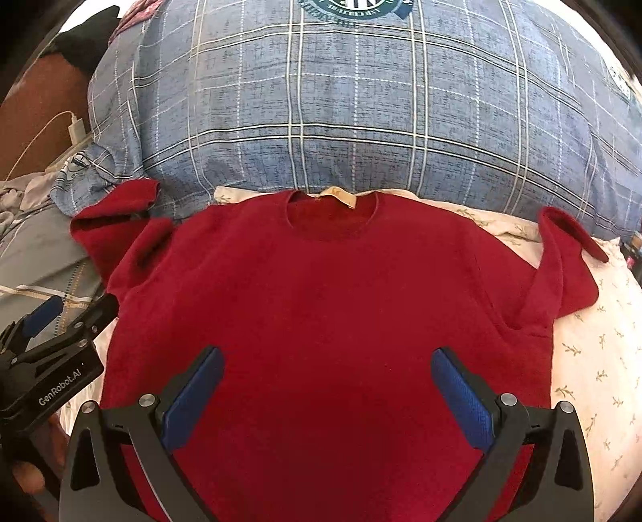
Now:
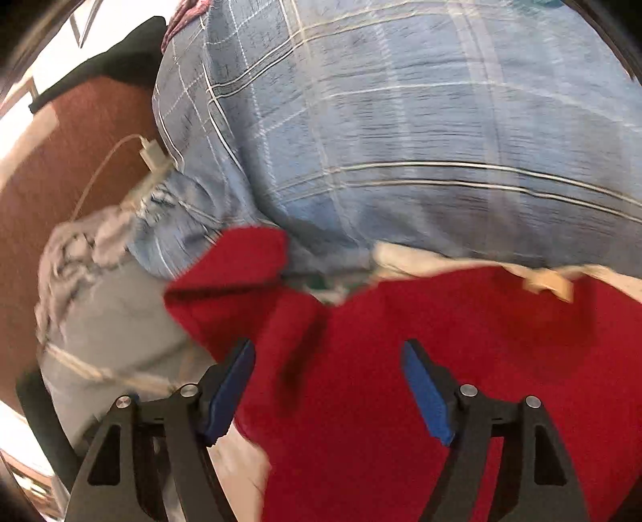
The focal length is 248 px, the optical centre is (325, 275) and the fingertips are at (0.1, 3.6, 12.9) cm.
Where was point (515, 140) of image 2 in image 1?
[307, 106]
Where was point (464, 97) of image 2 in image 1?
[280, 85]
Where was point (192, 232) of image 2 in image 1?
[97, 184]
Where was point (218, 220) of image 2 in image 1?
[116, 177]
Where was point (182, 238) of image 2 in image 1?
[90, 189]
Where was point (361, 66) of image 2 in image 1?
[224, 70]
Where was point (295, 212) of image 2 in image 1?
[167, 169]
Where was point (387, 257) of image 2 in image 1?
[221, 195]
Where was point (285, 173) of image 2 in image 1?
[164, 142]
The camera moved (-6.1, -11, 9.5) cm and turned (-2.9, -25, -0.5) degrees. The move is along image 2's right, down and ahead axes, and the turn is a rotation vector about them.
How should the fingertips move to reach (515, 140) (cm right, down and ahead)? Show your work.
In image 1: (307, 106)
Lens distortion: too large to triangulate
Depth by eye ~ 12.8 cm
Right of the camera ~ 14.8 cm
Down from the camera ~ -10.5 cm
From the fingertips = (right, down, depth) - fingertips = (14.8, -10.5, 12.8) - (0.1, 3.6, 12.9) = (14.7, -14.1, -0.1) cm
Is that point where the fingertips would close? no
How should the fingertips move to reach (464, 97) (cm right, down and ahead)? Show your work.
In image 1: (280, 85)
Lens distortion: too large to triangulate
Depth by eye ~ 13.2 cm
Right of the camera ~ 10.9 cm
Down from the camera ~ -13.8 cm
From the fingertips = (right, down, depth) - fingertips = (10.9, -13.8, 13.2) - (0.1, 3.6, 12.9) = (10.8, -17.4, 0.3) cm
Is that point where the fingertips would close? no
